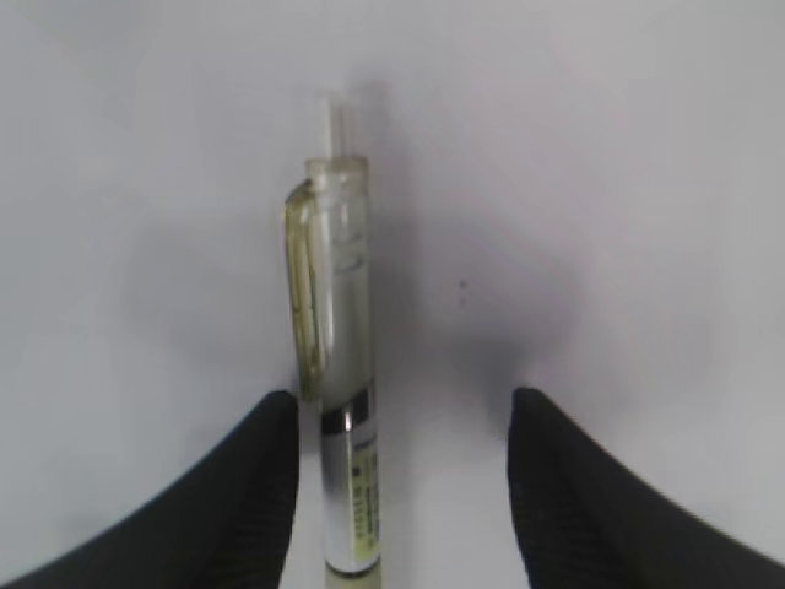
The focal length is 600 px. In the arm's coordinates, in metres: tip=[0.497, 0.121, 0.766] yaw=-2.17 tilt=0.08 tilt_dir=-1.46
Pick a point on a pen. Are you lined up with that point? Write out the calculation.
Pen: at (334, 369)
Going straight down, the gripper lands at: (402, 420)
Error right in the image: about -0.013 m
Error up in the image: about 0.016 m
Image right, in the arm's axes = (cos(yaw), sin(yaw)) = (cos(-2.17), sin(-2.17)) = (-0.564, -0.826)
Image up, in the arm's axes = (-sin(yaw), cos(yaw)) = (0.826, -0.564)
Move = error right * image right + error up * image up = -0.013 * (-0.564, -0.826) + 0.016 * (0.826, -0.564) = (0.021, 0.002) m
Target = tip + move = (0.497, 0.121) + (0.021, 0.002) = (0.518, 0.123) m
Distance to move = sqrt(0.021^2 + 0.002^2) = 0.021 m
Lined up (within 0.02 m)? 0.021 >= 0.02, so no
